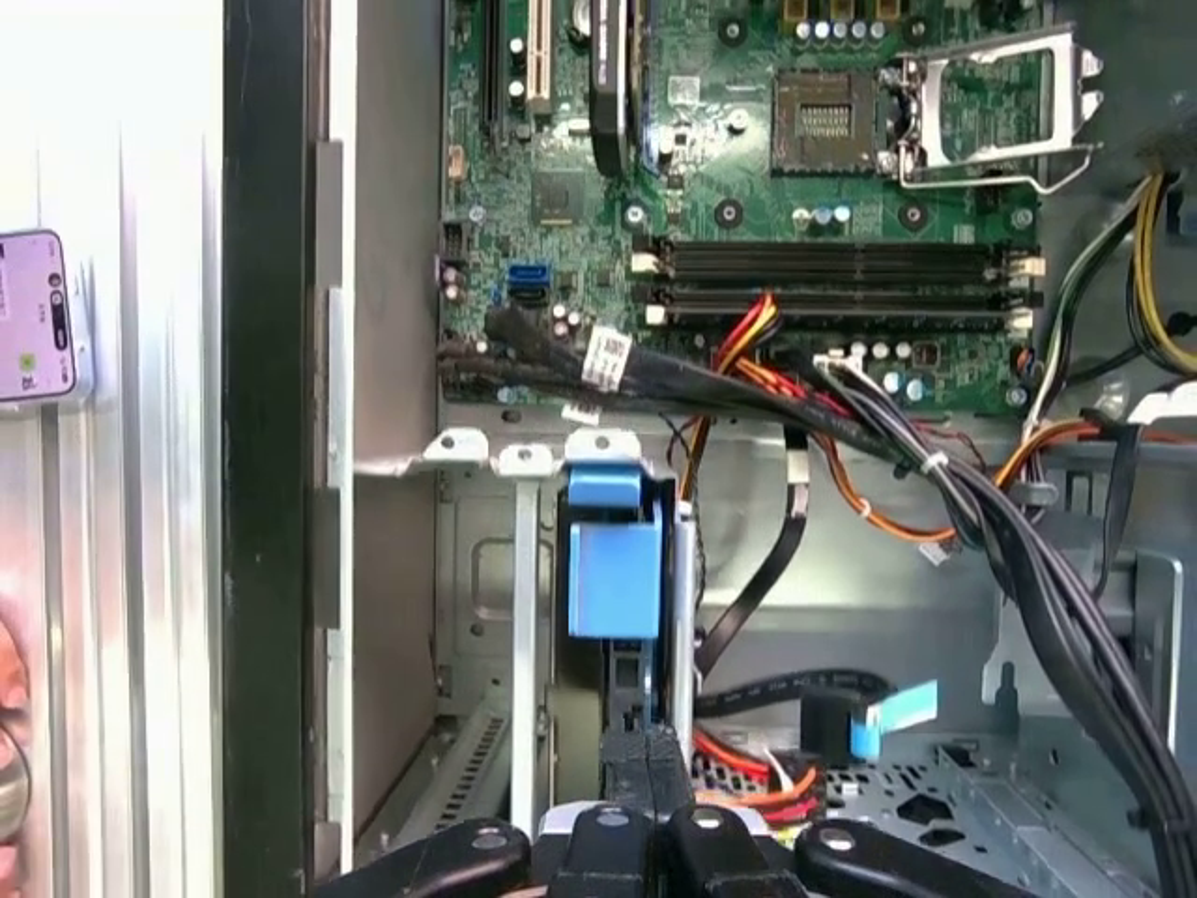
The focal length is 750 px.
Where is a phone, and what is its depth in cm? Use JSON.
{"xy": [34, 311], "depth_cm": 33.1}
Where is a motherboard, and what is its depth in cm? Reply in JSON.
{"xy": [749, 111], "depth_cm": 30.4}
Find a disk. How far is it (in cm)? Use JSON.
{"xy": [612, 562], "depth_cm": 17.2}
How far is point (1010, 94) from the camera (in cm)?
29.6
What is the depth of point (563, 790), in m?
0.180
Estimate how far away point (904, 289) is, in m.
0.295
